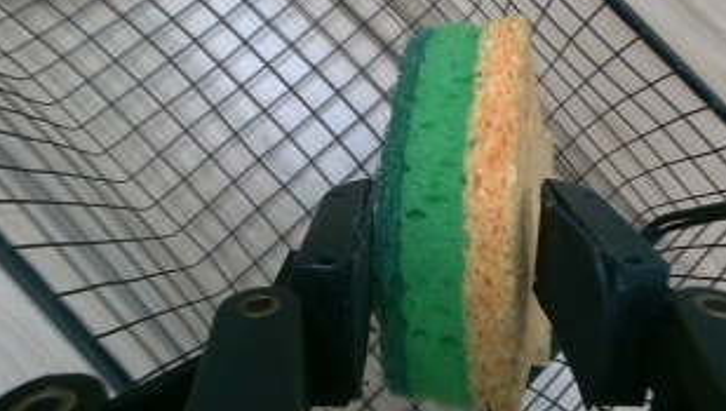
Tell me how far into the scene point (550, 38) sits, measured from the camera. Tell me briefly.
About 19.9 centimetres.

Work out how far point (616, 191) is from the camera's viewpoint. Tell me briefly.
18.9 centimetres, roughly.

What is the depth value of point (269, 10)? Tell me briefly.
It's about 20.2 centimetres away.

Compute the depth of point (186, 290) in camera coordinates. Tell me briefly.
Approximately 18.6 centimetres.

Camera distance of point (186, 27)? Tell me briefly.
Maybe 20.1 centimetres.

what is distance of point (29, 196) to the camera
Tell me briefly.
It's 19.2 centimetres away.

